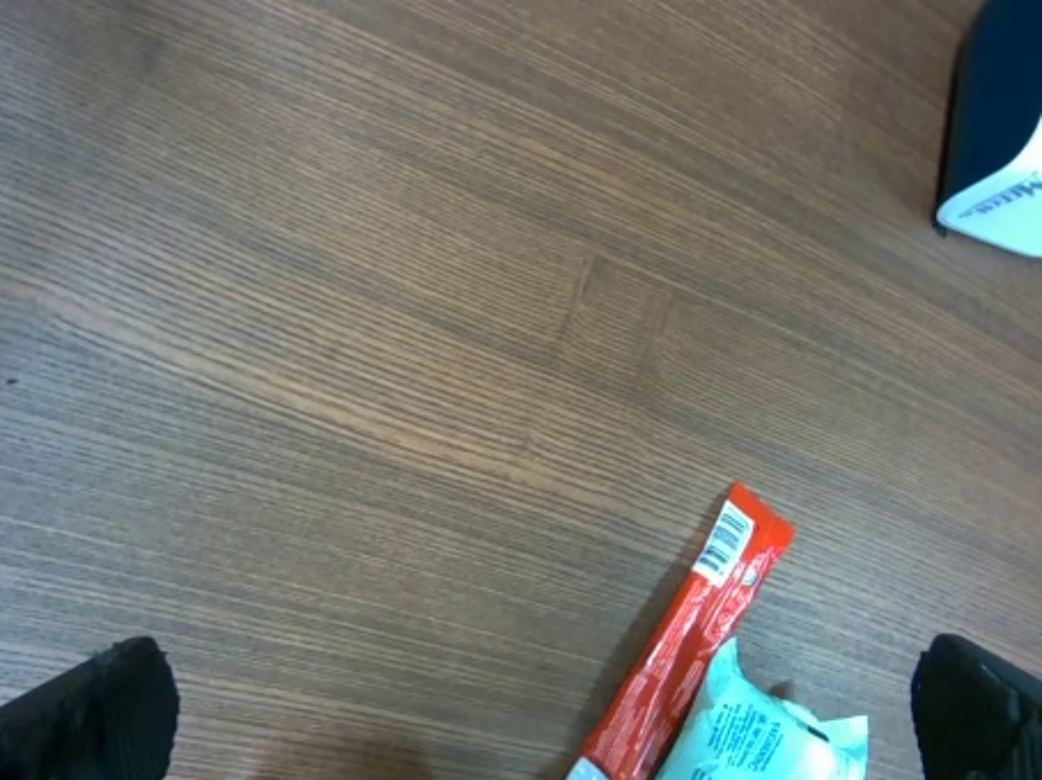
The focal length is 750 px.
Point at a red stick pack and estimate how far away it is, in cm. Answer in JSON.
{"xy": [747, 542], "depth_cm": 30.7}
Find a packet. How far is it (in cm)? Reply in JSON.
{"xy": [763, 767], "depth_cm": 27.0}
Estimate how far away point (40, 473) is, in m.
0.227
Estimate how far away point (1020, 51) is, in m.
0.315
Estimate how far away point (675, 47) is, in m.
0.307
